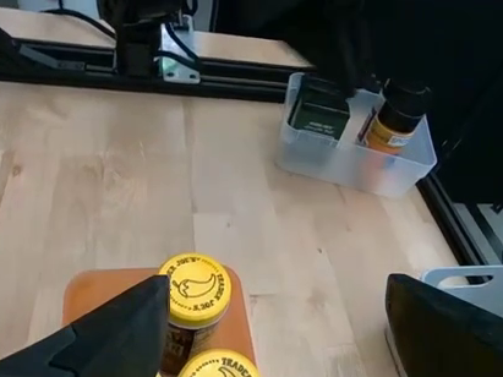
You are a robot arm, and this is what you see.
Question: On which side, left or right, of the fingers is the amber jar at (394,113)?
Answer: right

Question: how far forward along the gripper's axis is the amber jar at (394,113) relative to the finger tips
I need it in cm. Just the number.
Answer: 37.2

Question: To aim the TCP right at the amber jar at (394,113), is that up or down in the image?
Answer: up

